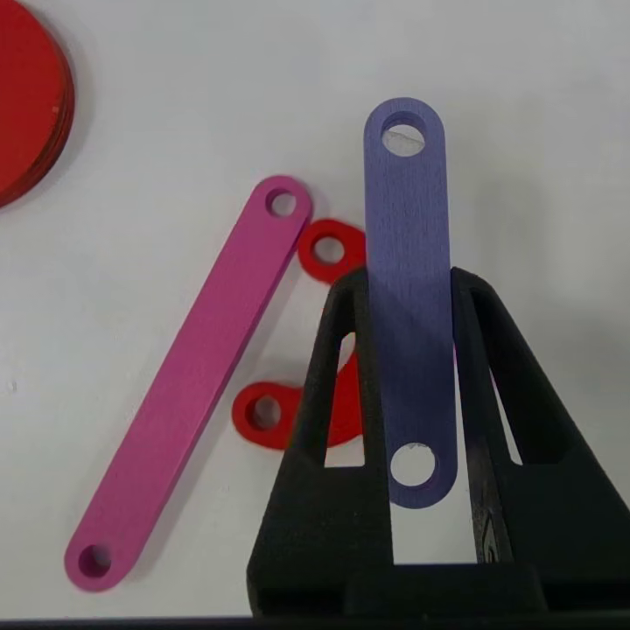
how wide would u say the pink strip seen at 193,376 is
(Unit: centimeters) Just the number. 2.0
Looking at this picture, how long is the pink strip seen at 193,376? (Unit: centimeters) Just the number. 13.0
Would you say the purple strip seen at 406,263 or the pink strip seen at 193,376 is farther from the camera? pink strip
